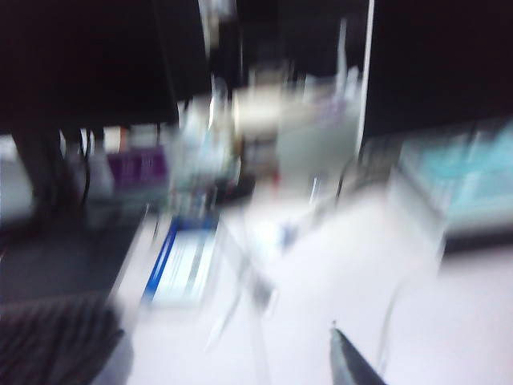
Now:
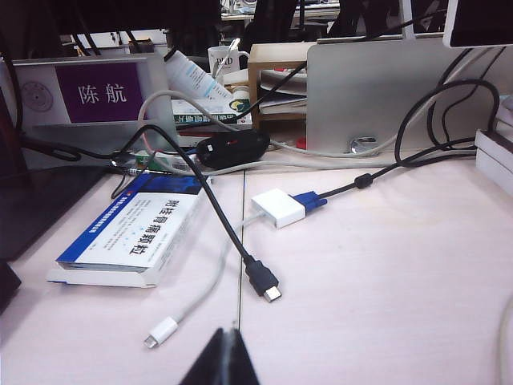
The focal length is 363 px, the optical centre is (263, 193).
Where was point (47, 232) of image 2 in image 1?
[120, 272]
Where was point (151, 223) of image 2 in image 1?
[193, 260]
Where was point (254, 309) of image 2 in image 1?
[263, 311]
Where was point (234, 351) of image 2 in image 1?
on the gripper
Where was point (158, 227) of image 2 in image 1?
[197, 265]
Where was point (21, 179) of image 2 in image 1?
[82, 233]
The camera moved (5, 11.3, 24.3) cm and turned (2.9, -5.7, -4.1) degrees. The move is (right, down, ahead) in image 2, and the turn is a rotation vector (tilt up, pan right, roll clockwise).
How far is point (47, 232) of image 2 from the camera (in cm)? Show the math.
In image 1: (120, 272)
Lens distortion: small
Without the rotation = (120, 272) rotated by (-2.9, 5.7, 4.1) degrees = (153, 279)
Disparity in x = 153 - 47 = 106 px
Pixels from centre = 153 - 263 = -110 px
Depth = (focal length * move right - pixels from centre * move ahead) / disparity = (363 * 5 - (-110) * 24.3) / 106 = (1815 - (-2673)) / 106 = 4488 / 106 = 42.3 cm
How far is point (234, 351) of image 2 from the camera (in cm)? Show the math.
In image 1: it moves with the camera, so can't triangulate
Estimated depth: about 8.4 cm
